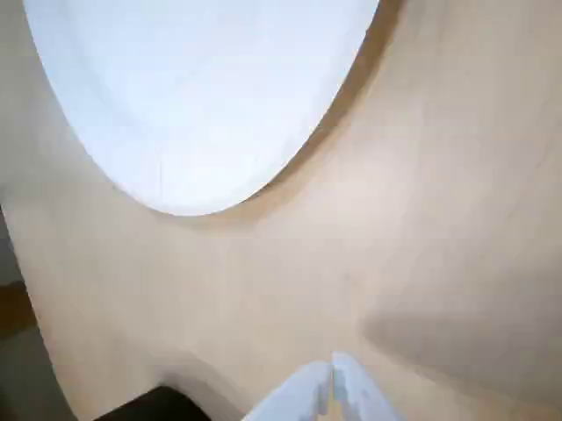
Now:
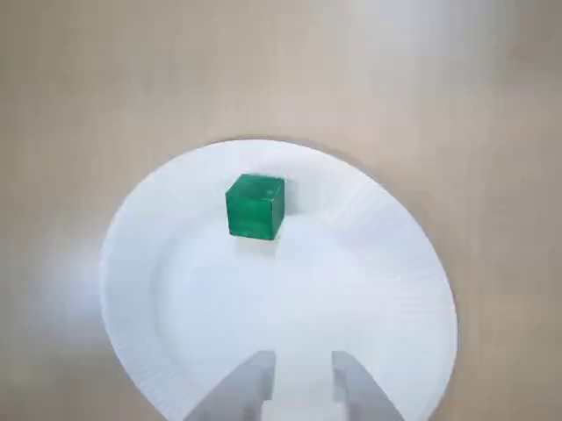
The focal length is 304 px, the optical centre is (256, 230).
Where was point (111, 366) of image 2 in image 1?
[35, 83]
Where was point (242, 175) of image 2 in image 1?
out of view
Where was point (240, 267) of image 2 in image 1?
out of view
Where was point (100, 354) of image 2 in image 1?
[28, 69]
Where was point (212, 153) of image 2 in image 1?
out of view
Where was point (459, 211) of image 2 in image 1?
out of view
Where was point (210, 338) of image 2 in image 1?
[90, 14]
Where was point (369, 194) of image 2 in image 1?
out of view
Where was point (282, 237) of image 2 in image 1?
out of view
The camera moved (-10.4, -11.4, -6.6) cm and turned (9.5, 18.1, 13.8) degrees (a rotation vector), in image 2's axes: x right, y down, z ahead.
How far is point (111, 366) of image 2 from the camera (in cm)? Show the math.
In image 1: (35, 83)
Lens distortion: small
Without the rotation = (35, 83) rotated by (-9.5, -18.1, -13.8) degrees = (-177, 184)
Shift in x = -177 - 111 = -288 px
Pixels from centre = -177 - 256 = -433 px
Depth = (focal length · move right - pixels from centre · move ahead) / shift = (304 · (-10.4) - (-433) · (-6.6)) / (-288) = (-3161.6 - 2857.8) / (-288) = -6019.4 / (-288) = 20.9 cm
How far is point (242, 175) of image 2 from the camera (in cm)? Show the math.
In image 1: out of view, so can't triangulate
Depth ≈ 14.3 cm
